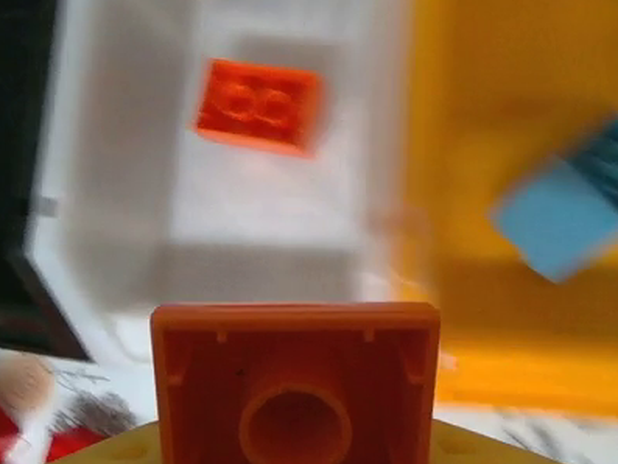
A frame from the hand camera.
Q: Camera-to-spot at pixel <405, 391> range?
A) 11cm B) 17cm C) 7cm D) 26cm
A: C)
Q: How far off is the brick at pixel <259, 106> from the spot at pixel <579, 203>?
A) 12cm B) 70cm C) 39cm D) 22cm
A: A)
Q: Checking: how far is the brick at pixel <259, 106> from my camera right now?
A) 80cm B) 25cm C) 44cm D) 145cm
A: B)
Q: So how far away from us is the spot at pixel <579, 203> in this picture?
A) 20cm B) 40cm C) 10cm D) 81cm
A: A)
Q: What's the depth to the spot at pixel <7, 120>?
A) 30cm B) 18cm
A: A)
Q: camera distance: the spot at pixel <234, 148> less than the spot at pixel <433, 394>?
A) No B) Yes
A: A)
